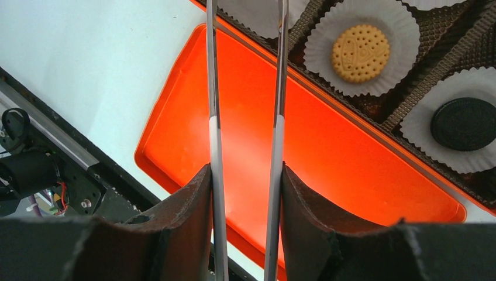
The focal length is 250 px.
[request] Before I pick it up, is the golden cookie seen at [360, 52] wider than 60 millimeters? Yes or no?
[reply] no
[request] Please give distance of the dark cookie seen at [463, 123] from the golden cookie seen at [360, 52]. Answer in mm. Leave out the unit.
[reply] 104
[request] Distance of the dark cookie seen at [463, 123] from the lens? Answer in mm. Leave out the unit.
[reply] 210
